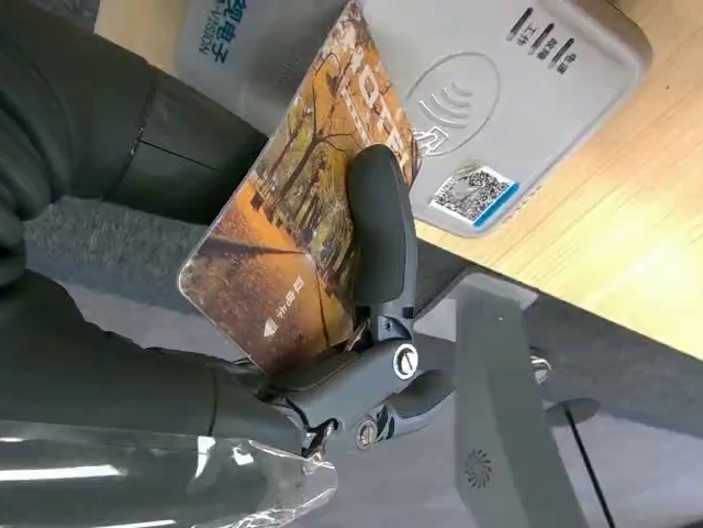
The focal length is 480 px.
- the point at (419, 36) camera depth (mm): 126
- the point at (270, 32) distance from lens (mm): 126
- more distant of the point at (411, 139) / the point at (517, 481): point at (517, 481)
- the point at (513, 398) / the point at (419, 36) distance (mm): 1211
- true distance the point at (411, 139) to the point at (433, 123) (mm): 8
- depth order the point at (433, 123) vs the point at (503, 438) - farther: point at (503, 438)
- distance camera to the point at (513, 398) (mm): 1198
- range the point at (503, 438) to the point at (517, 481) (mm): 98
